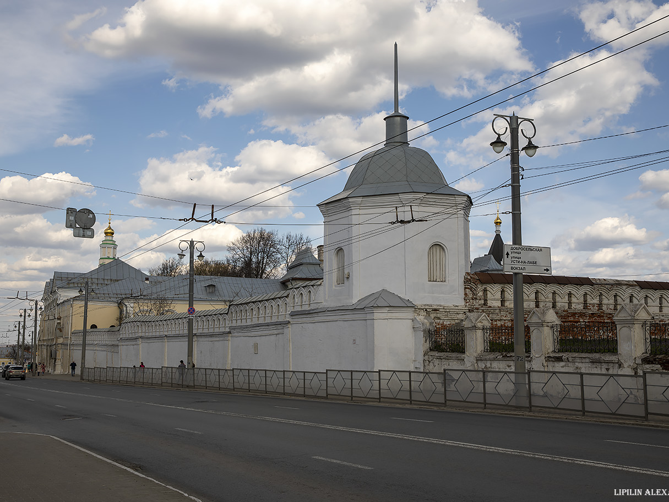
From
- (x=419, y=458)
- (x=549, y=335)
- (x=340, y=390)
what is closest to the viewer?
(x=419, y=458)

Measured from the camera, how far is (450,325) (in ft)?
93.8

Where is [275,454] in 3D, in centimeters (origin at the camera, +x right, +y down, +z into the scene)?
(-100, 346, 1119)

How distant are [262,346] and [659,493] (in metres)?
28.0

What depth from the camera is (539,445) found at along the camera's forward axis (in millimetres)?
11454

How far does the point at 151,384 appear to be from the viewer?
133 ft

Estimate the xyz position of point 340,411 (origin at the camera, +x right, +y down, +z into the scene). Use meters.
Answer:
(0.16, 4.73, 19.51)

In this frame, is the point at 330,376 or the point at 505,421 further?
the point at 330,376

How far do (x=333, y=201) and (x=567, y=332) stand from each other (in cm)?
1304

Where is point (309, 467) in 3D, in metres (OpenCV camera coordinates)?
(-0.38, 3.27, 10.00)

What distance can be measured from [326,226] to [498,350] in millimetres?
11854

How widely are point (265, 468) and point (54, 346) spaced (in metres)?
75.4

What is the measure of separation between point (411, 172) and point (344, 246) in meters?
4.76

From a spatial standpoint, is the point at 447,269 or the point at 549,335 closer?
the point at 549,335

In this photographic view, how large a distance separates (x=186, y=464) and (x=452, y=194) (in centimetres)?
2190

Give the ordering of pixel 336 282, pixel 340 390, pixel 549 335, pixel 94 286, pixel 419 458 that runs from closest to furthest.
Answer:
pixel 419 458 < pixel 549 335 < pixel 340 390 < pixel 336 282 < pixel 94 286

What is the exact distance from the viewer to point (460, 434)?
43.1 ft

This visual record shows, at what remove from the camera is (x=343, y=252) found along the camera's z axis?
31019 mm

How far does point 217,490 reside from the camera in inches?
343

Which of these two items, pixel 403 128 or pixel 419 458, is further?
pixel 403 128

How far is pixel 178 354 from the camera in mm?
43733

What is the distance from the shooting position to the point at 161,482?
9.12 meters

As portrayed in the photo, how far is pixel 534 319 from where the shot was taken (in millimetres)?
21362
